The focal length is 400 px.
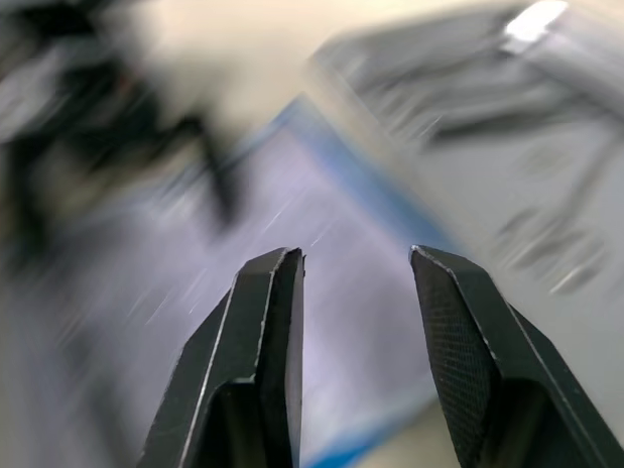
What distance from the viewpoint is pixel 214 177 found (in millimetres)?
236

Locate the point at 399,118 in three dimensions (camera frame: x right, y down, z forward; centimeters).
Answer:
(6.1, -7.9, 27.1)

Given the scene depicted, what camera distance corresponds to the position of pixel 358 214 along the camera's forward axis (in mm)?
217

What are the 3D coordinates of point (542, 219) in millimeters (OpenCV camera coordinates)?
(127, -8, 213)

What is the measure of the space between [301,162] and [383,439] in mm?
158

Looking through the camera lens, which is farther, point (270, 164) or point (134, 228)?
point (270, 164)

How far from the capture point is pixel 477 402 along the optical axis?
6.2 cm

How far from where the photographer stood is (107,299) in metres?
0.19

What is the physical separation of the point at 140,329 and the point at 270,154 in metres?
0.13

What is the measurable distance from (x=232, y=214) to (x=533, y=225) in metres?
0.16

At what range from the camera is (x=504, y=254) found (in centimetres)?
20.0

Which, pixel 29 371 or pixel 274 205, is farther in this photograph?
pixel 274 205

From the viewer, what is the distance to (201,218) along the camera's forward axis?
0.22 metres

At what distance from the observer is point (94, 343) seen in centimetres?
17.4

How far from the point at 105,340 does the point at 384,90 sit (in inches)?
9.23

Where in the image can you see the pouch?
(359, 317)

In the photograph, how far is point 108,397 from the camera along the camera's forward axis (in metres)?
0.16

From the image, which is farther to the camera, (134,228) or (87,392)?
(134,228)
